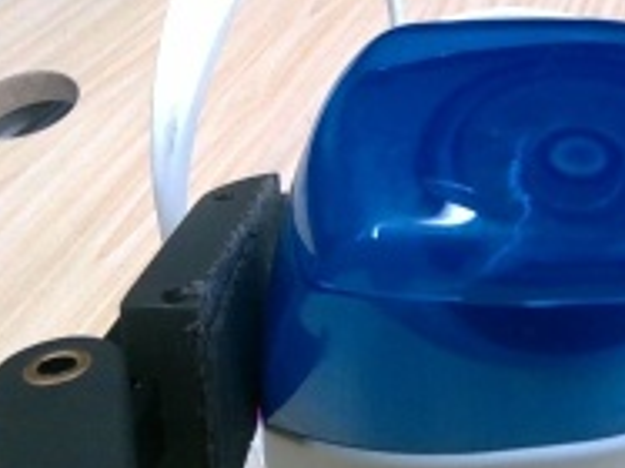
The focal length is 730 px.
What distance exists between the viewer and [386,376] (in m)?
0.067

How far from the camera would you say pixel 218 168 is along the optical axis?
306mm

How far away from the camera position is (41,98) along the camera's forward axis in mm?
368

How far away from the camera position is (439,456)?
71 millimetres

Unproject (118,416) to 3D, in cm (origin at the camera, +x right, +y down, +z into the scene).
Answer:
(-1.5, 1.5, 6.3)

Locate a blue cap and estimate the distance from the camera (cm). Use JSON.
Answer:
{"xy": [543, 215], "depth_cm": 6.0}

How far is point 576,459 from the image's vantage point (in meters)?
0.068

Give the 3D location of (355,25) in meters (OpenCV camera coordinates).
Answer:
(0.023, -0.108, 0.368)

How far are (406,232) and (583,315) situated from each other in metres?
0.016

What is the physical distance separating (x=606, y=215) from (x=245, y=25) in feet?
1.113

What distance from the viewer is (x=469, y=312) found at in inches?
2.37

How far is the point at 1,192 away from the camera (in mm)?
308

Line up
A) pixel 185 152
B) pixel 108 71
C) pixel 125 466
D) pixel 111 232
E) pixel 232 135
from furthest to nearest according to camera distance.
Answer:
pixel 108 71 > pixel 232 135 > pixel 111 232 > pixel 185 152 > pixel 125 466

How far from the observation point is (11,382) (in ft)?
0.221

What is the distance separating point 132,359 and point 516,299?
37 millimetres

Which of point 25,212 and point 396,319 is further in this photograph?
point 25,212

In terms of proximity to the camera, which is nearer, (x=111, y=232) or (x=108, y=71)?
(x=111, y=232)
